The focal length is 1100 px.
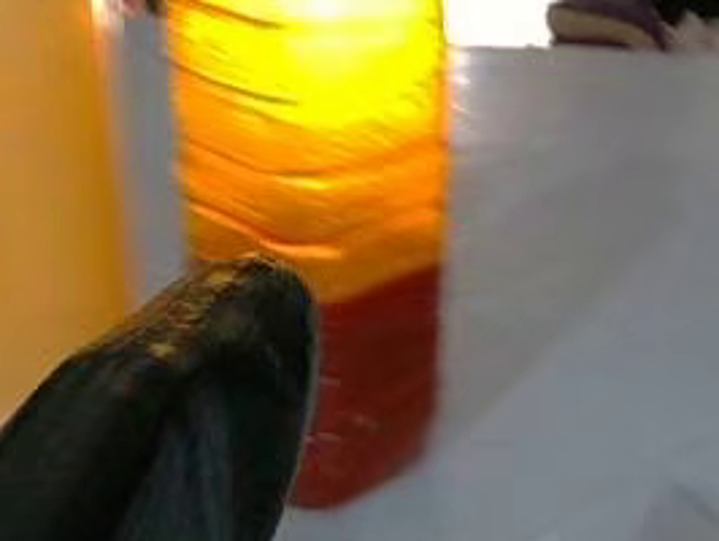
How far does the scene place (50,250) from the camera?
0.267 meters

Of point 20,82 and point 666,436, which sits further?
point 666,436

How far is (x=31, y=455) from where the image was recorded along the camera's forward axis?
0.228ft

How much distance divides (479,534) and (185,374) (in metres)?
0.219

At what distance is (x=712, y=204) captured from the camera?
0.484 m

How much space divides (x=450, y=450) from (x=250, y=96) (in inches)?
4.81

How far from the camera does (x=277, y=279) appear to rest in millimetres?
98

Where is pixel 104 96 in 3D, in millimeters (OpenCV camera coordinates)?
(-57, -40, 262)

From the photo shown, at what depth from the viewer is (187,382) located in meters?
0.077

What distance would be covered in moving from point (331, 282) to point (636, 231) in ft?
0.739

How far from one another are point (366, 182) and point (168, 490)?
0.618ft

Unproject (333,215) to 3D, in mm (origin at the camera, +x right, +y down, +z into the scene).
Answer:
(-5, -13, 259)

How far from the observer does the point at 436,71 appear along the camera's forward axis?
0.258 meters

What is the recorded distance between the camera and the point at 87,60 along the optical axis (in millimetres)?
254

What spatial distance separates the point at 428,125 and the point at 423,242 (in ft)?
0.100

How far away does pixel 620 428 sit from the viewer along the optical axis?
0.323 meters

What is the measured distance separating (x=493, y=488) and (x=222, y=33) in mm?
140

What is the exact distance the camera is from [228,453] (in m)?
0.082

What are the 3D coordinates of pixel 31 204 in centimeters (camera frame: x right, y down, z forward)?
(-7.3, -1.5, 26.2)
